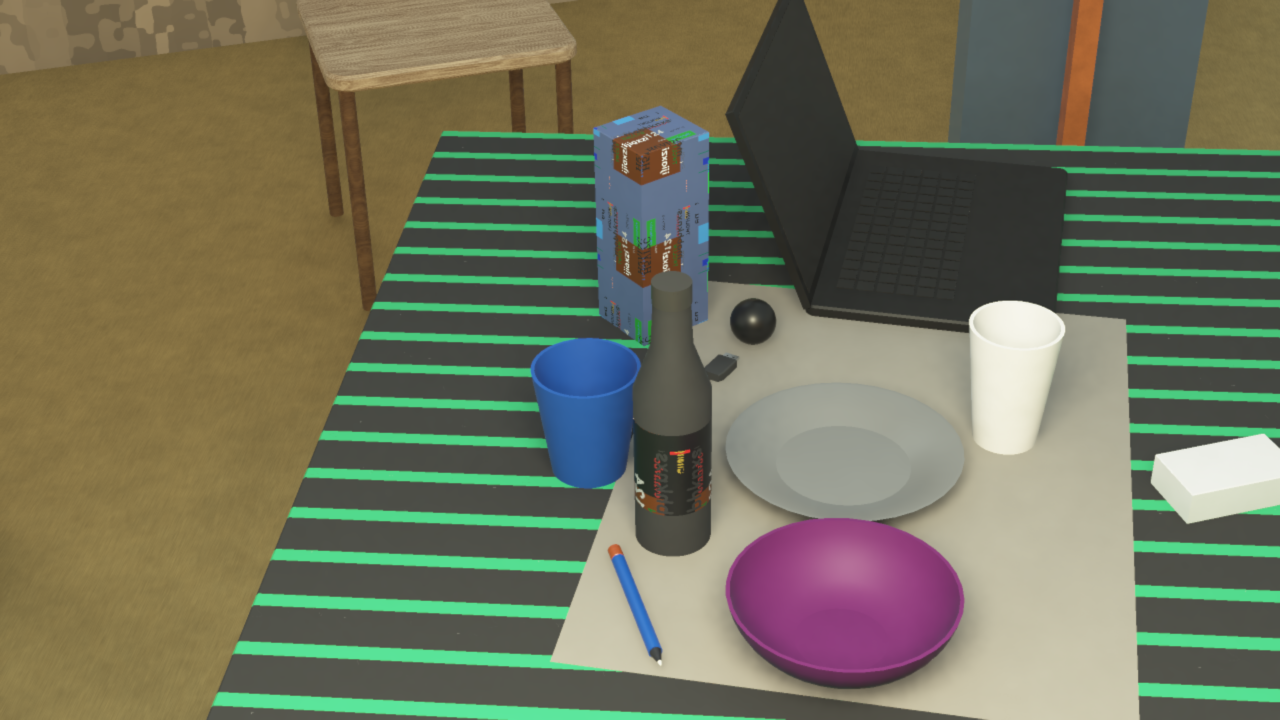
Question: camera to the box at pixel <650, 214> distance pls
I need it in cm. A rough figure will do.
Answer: 159

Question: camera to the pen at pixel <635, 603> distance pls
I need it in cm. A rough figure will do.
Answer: 134

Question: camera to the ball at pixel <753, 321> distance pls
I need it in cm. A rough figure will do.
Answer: 163

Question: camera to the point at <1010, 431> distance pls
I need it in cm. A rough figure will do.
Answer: 150

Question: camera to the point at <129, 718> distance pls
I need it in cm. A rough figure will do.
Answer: 240

